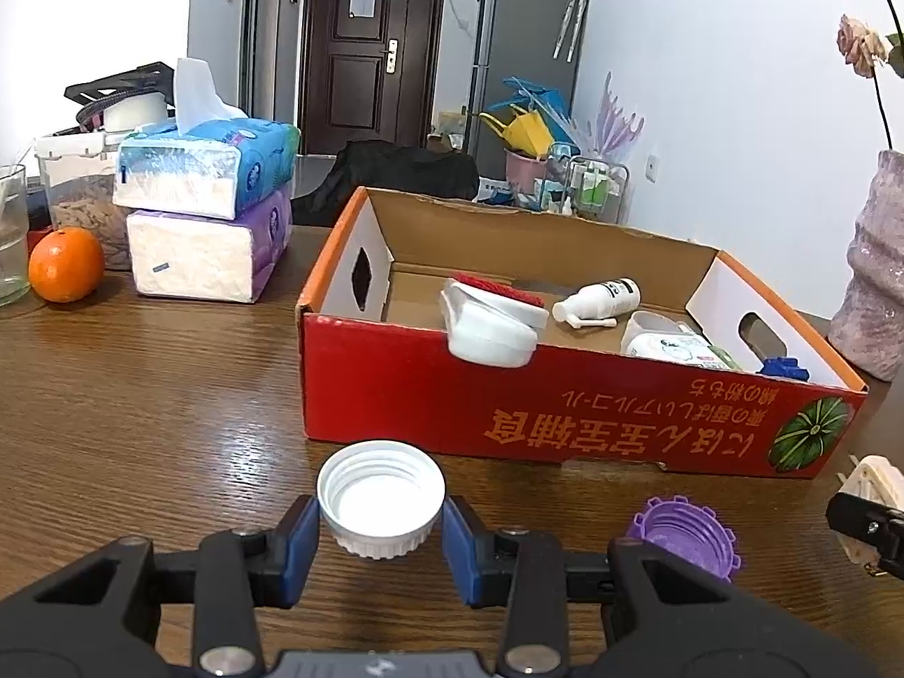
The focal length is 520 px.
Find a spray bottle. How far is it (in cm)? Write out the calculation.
Position in the image: (596, 302)
Opposite edges: (592, 284), (599, 326)
Span in pixels = √((599 - 592)² + (326 - 284)²) = 43 px
True span ≈ 3.2 cm
Depth = focal length × true span / span in pixels = 520 × 3.2 / 43 = 38.7 cm
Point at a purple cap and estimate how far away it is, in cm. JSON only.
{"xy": [686, 536], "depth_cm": 19.6}
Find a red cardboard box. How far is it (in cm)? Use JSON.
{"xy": [526, 410], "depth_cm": 23.0}
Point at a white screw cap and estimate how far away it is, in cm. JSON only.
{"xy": [382, 505], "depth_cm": 15.4}
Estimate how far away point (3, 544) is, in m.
0.176
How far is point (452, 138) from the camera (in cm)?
373.0
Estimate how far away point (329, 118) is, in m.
4.137
